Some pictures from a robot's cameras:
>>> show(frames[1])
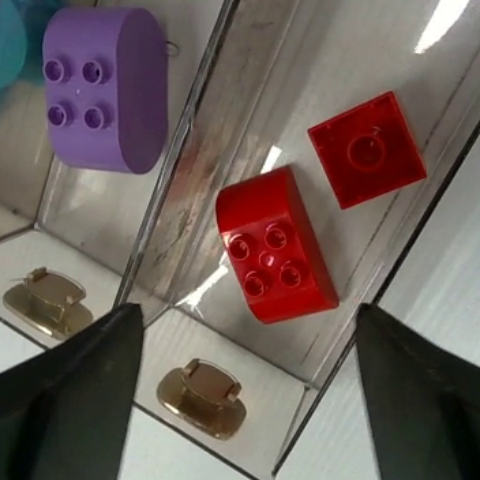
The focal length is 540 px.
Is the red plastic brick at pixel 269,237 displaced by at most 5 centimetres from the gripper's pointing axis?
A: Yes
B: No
A
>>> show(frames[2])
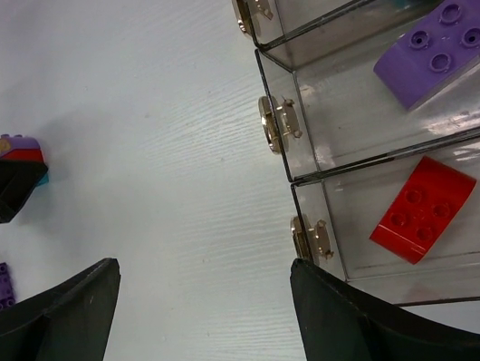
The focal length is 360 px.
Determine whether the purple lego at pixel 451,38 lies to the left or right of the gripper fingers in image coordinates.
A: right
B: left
A
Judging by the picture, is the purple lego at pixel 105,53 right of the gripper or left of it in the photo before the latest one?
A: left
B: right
A
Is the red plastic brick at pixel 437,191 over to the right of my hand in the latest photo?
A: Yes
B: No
A
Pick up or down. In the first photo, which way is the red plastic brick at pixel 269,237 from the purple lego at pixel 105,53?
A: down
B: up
A
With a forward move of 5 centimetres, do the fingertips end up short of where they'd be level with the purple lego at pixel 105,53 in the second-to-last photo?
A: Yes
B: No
A
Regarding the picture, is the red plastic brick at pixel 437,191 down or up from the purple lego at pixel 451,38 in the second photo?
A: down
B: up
A
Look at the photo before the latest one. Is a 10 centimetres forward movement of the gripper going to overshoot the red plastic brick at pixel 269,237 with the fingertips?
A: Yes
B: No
A
